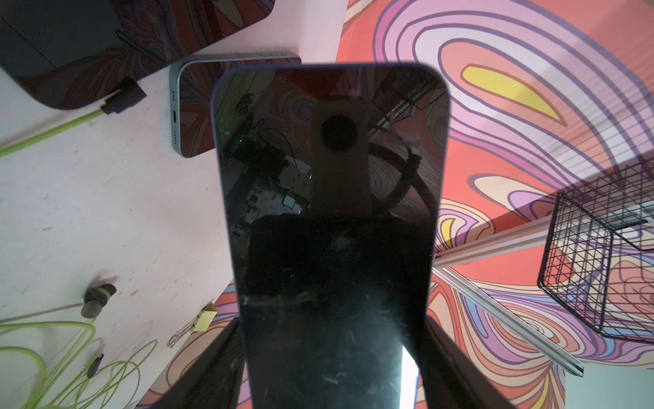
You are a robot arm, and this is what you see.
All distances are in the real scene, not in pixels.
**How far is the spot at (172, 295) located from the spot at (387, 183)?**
33.2 centimeters or so.

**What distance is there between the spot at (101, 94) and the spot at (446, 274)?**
Looks like 77.5 centimeters.

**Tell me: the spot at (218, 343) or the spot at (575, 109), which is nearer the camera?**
The spot at (218, 343), I think.

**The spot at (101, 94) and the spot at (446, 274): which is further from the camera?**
Looks like the spot at (446, 274).

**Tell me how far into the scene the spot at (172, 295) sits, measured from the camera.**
Depth: 29.4 centimeters.

